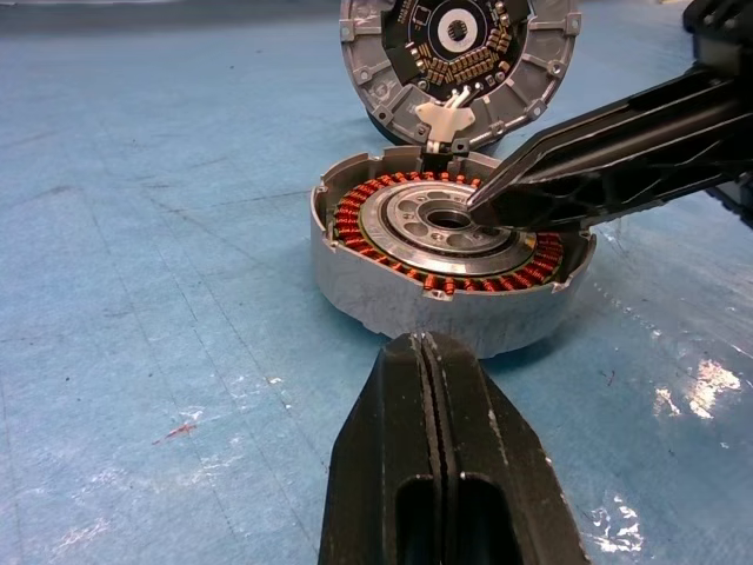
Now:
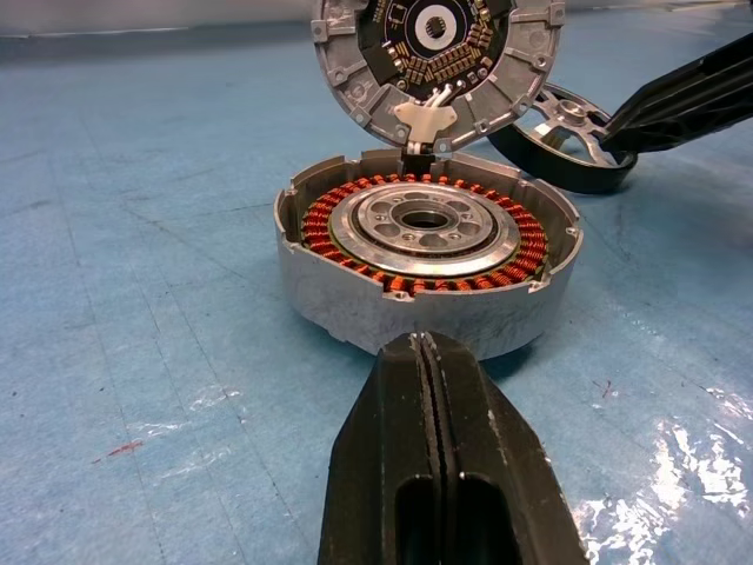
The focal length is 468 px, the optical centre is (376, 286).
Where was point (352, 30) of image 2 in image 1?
[378, 30]
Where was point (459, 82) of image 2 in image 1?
[477, 85]
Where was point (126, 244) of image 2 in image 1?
[152, 232]
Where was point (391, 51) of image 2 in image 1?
[413, 51]
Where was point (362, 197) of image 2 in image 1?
[388, 195]
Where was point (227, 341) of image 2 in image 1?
[263, 330]
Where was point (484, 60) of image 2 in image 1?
[501, 64]
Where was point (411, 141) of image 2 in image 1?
[430, 140]
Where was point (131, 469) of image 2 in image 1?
[189, 449]
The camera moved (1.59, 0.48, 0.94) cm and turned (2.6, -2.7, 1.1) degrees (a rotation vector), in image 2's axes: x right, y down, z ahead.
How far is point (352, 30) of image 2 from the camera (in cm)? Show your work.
Match in image 1: (378, 30)
Lens distortion: small
With the camera's turn undone = (378, 30) rotated by (-2.6, 2.7, -1.1) degrees = (395, 56)
Disparity in x = 395 − 352 = 43 px
Pixels from centre = 395 − 376 = 19 px
Depth = (focal length × move right − pixels from centre × move ahead) / disparity = (468 × 1.59 − 19 × 0.94) / 43 = (744.12 − 17.86) / 43 = 726.26 / 43 = 16.9 cm
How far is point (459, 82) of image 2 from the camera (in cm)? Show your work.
Match in image 1: (477, 85)
Lens distortion: small
With the camera's turn undone = (477, 85) rotated by (-2.6, 2.7, -1.1) degrees = (495, 106)
Disparity in x = 495 − 459 = 36 px
Pixels from centre = 495 − 376 = 119 px
Depth = (focal length × move right − pixels from centre × move ahead) / disparity = (468 × 1.59 − 119 × 0.94) / 36 = (744.12 − 111.86) / 36 = 632.26 / 36 = 17.6 cm
